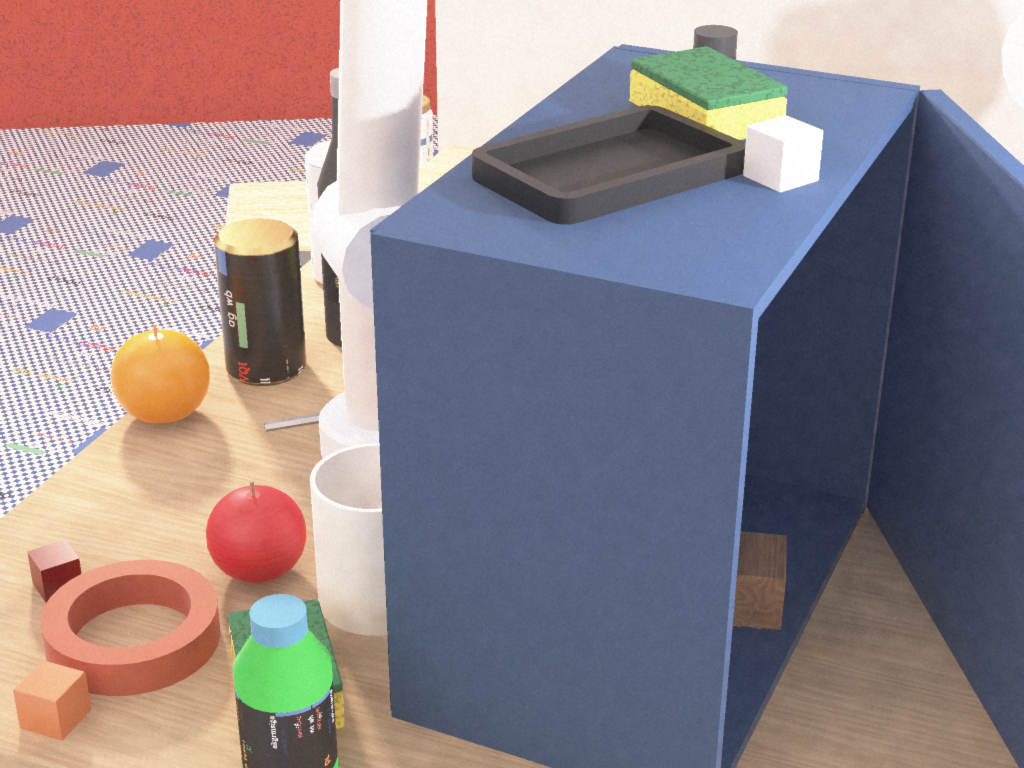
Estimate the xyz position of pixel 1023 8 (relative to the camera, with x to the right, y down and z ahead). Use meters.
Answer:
(0.470, -0.345, 1.517)

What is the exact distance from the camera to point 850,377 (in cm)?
113.1

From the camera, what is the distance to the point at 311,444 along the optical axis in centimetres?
125.6

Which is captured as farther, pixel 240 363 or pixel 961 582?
pixel 240 363

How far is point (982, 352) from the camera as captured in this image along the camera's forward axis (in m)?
0.956

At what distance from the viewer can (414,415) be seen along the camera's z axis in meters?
0.872

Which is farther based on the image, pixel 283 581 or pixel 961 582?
pixel 283 581

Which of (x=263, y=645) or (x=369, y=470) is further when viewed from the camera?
(x=369, y=470)

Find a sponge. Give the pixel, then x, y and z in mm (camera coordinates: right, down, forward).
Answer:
[707,89], at (111, -168, 941)

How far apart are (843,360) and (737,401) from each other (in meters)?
0.365

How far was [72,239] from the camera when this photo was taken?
3.778 meters

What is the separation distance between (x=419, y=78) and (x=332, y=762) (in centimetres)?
45.1

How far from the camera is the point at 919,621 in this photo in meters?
1.066

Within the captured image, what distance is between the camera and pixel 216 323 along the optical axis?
3.411 m

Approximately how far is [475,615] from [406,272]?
0.206m

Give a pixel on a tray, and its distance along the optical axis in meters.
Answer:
[607, 163], 0.908 meters

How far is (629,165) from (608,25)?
31.83 inches

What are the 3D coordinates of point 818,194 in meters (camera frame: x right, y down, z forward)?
(0.163, -0.101, 0.878)

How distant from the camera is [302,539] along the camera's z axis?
42.86 inches
